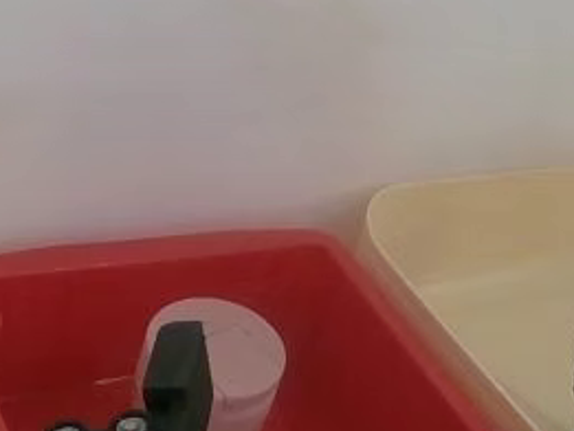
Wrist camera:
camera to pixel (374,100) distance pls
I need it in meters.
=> Around 0.43 meters
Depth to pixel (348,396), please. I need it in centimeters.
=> Around 41 centimeters
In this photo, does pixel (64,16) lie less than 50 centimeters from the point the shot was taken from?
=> Yes
